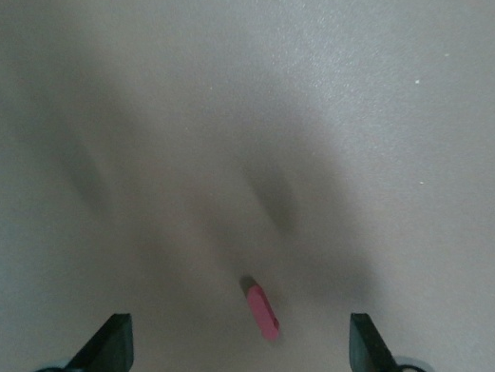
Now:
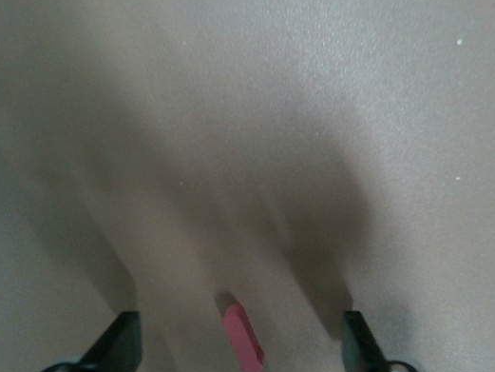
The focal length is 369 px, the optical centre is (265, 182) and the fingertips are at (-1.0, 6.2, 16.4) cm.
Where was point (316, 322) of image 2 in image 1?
[320, 296]
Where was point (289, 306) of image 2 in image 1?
[297, 286]
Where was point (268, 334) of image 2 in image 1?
[281, 308]
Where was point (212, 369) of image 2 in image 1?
[239, 337]
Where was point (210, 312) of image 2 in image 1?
[234, 292]
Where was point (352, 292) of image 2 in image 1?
[346, 273]
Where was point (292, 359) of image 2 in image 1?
[301, 326]
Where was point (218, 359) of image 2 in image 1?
[244, 329]
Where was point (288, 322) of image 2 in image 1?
[297, 297]
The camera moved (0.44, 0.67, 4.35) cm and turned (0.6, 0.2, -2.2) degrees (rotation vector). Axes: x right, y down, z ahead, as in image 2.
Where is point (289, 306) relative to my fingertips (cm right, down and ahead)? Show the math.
In image 1: (297, 286)
Lens distortion: small
Without the rotation = (297, 286) rotated by (-0.6, -0.2, 2.2) degrees = (292, 291)
Shift in y = 291 − 306 = -15 px
Pixels from centre = 291 − 182 = 109 px
Depth = (focal length × move down − pixels from centre × move ahead) ÷ shift = (369 × 0.67 − 109 × 4.35) ÷ (-15) = (247.23 − 474.15) ÷ (-15) = -226.92 ÷ (-15) = 15.1 cm
Right of the camera = (x − centre x) × depth ÷ focal length = (289 − 265) × 15.1 ÷ 369 = 1.0 cm
Down from the camera = (y − centre y) × depth ÷ focal length = (306 − 182) × 15.1 ÷ 369 = 5.1 cm
From the fingertips = (right, down, depth) − fingertips = (1.0, 5.1, 15.1) − (-1.0, 6.2, 16.4) = (2.0, -1.1, -1.3) cm
Between the fingers? maybe
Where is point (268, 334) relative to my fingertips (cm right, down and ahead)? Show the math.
In image 1: (281, 308)
Lens distortion: small
Without the rotation = (281, 308) rotated by (-0.6, -0.2, 2.2) degrees = (275, 313)
Shift in y = 313 − 334 = -21 px
Pixels from centre = 313 − 182 = 131 px
Depth = (focal length × move down − pixels from centre × move ahead) ÷ shift = (369 × 0.67 − 131 × 4.35) ÷ (-21) = (247.23 − 569.85) ÷ (-21) = -322.62 ÷ (-21) = 15.4 cm
Right of the camera = (x − centre x) × depth ÷ focal length = (268 − 265) × 15.4 ÷ 369 = 0.1 cm
Down from the camera = (y − centre y) × depth ÷ focal length = (334 − 182) × 15.4 ÷ 369 = 6.3 cm
From the fingertips = (right, down, depth) − fingertips = (0.1, 6.3, 15.4) − (-1.0, 6.2, 16.4) = (1.1, 0.1, -1.0) cm
Between the fingers? yes
